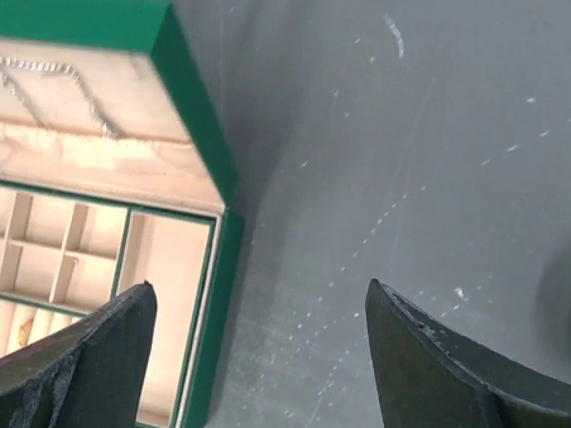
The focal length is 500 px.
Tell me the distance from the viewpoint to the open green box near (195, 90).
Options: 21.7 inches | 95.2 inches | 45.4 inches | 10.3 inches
10.3 inches
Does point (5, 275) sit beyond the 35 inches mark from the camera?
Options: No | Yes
No
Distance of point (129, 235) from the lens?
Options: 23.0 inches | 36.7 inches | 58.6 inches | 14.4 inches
14.4 inches
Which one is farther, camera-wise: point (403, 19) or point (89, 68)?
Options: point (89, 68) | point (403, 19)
point (403, 19)
